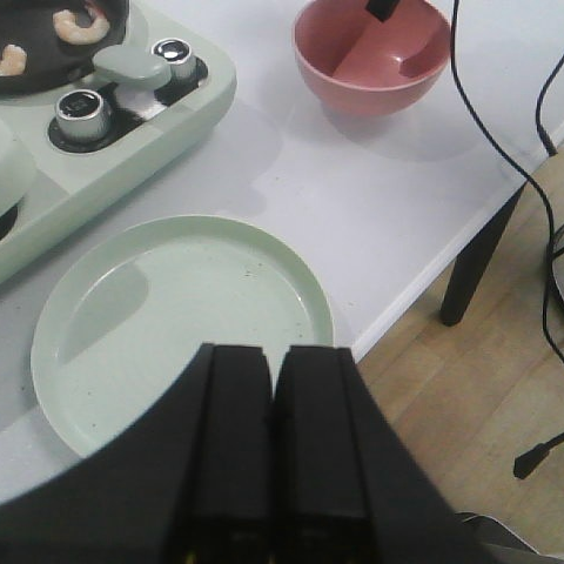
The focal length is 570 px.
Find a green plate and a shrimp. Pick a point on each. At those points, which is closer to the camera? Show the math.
Green plate: pixel (175, 284), depth ≈ 39.8 cm
Shrimp: pixel (68, 29), depth ≈ 46.2 cm
Depths: 39.8 < 46.2
Closer: green plate
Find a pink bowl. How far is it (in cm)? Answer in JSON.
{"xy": [368, 67], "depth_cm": 52.1}
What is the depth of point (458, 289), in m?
1.190
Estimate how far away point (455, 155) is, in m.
0.489
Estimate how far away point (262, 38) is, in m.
0.577
